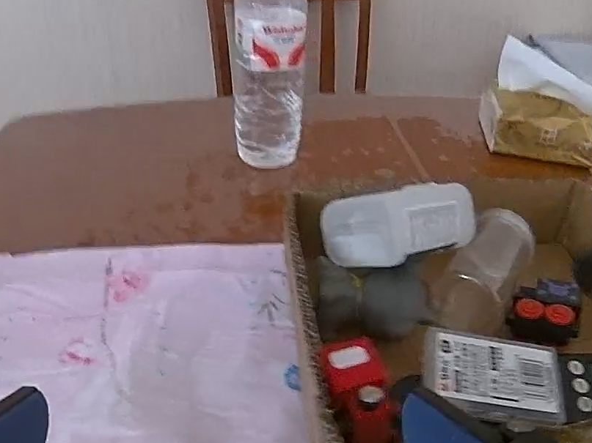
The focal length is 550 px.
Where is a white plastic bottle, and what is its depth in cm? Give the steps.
Location: (397, 224)
Edges: (392, 190), (405, 261)
Span in pixels = sqrt((405 - 392)**2 + (261 - 190)**2) = 72 px
True span ~ 4.2 cm
Distance from the camera = focal length * true span / span in pixels = 550 * 4.2 / 72 = 32.1 cm
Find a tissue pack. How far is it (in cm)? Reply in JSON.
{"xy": [541, 124], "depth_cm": 50.6}
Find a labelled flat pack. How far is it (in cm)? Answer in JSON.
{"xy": [497, 376], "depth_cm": 27.6}
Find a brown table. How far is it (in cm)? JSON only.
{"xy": [122, 168], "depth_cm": 54.7}
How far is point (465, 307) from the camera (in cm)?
31.7
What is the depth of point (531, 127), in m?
0.510
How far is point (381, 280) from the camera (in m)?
0.326
